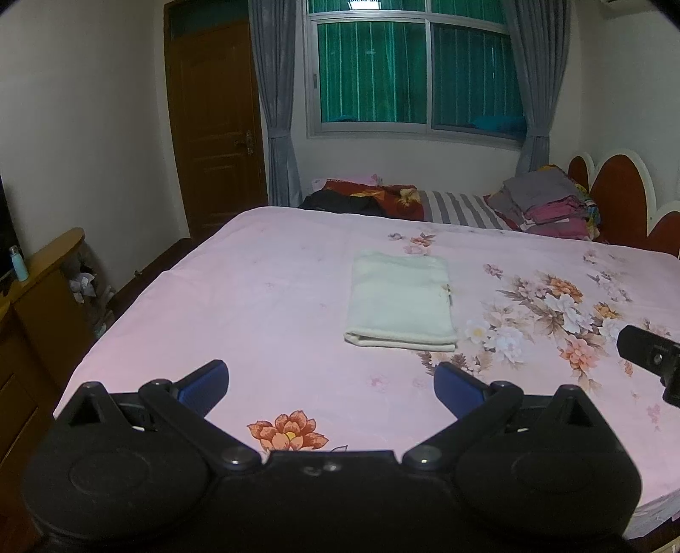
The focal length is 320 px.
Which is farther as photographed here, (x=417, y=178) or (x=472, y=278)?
(x=417, y=178)

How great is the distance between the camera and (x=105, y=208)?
1859mm

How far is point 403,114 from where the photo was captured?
6.633ft

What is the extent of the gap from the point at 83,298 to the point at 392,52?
8.530ft

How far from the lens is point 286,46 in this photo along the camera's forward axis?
1.704 m

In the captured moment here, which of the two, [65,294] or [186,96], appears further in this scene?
[186,96]

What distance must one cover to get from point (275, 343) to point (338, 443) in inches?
8.09

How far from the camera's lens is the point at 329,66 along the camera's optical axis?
1.918m

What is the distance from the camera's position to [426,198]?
6.716ft

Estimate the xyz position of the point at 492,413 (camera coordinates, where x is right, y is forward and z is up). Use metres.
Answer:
(0.043, 0.073, -0.034)

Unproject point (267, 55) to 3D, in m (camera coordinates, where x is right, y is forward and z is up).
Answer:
(-0.451, 1.716, 1.600)

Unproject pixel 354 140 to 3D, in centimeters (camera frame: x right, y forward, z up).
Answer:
(15.5, 213.6, 107.5)

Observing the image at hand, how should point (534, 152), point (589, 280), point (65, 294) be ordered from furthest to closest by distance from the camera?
point (534, 152) → point (65, 294) → point (589, 280)

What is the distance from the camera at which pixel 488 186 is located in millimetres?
2098

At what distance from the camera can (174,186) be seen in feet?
8.373

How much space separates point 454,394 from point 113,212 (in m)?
2.594

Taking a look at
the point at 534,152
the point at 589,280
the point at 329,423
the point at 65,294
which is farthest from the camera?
the point at 534,152

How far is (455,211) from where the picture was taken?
181.7cm

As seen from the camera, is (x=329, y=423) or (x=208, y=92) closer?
(x=329, y=423)

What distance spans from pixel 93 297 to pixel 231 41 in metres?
2.117

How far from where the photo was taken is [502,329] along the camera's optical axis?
0.508 meters

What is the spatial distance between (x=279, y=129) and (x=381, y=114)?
2.463 feet

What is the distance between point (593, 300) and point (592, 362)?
23.9cm
